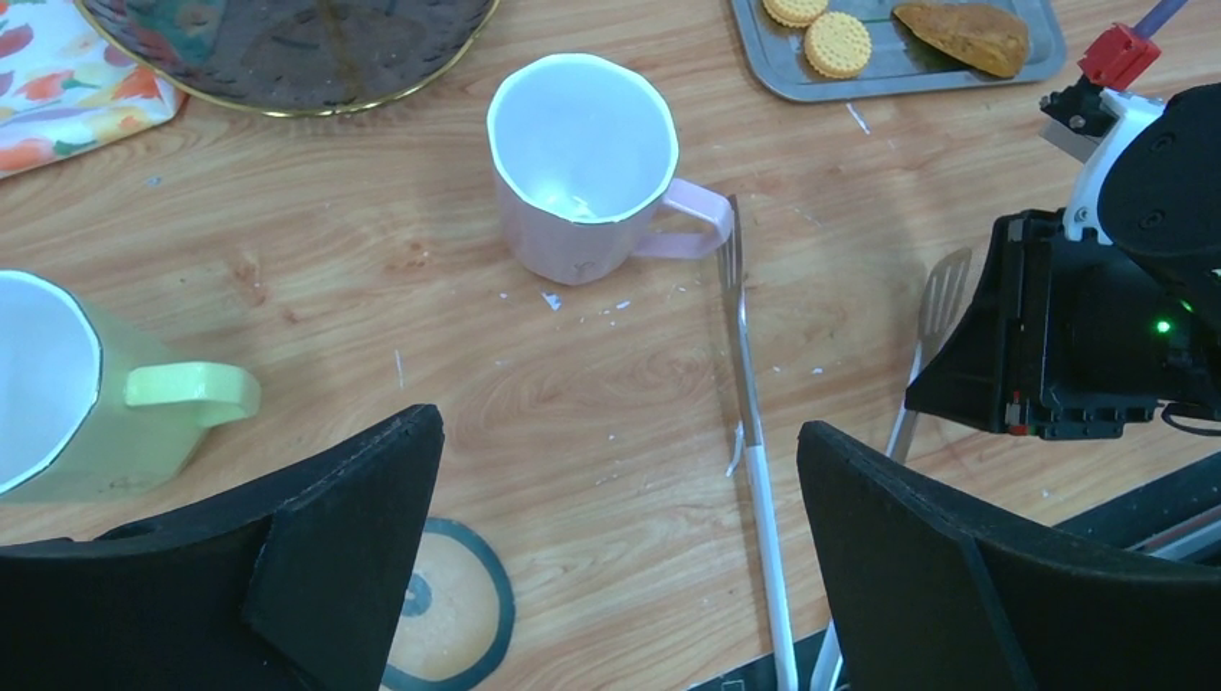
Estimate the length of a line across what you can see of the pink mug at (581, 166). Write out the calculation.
Physical size ~ 8.1 cm
Opposite edges: (497, 185), (677, 145)
Size in the image = sqrt((677 - 497)**2 + (185 - 145)**2) = 184 px
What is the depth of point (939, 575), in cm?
8.2
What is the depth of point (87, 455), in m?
0.222
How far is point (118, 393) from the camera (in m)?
0.224
